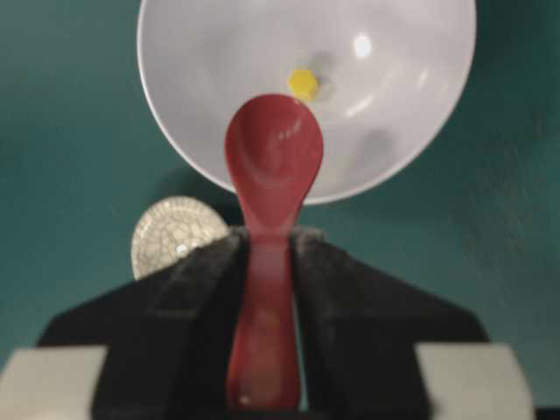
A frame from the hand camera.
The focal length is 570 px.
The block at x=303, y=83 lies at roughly 0.276 m from the camera.
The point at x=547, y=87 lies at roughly 0.282 m from the camera.
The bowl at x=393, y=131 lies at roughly 0.262 m from the camera.
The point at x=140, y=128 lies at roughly 0.337 m from the camera.
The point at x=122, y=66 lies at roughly 0.336 m from the camera.
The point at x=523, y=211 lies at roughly 0.288 m from the camera.
